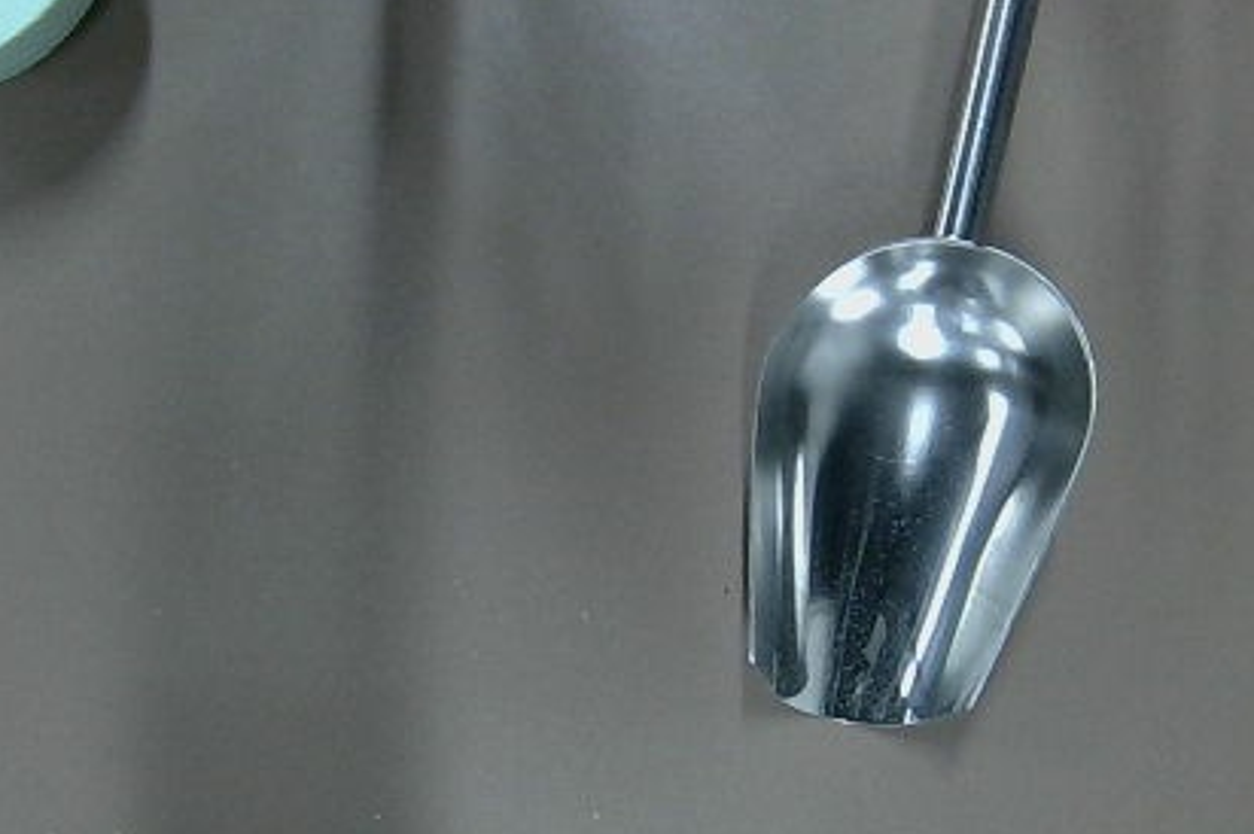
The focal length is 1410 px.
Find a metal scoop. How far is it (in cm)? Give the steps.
Pixel: (923, 385)
Edges: (826, 277), (1090, 378)
Apparent span = sqrt((1090 - 826)**2 + (378 - 277)**2) = 283 px
Physical span ~ 8.2 cm
Distance = focal length * physical span / apparent span = 1410 * 8.2 / 283 = 40.9 cm
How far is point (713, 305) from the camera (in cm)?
45.6
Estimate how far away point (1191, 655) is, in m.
0.443
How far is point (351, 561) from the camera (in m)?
0.458
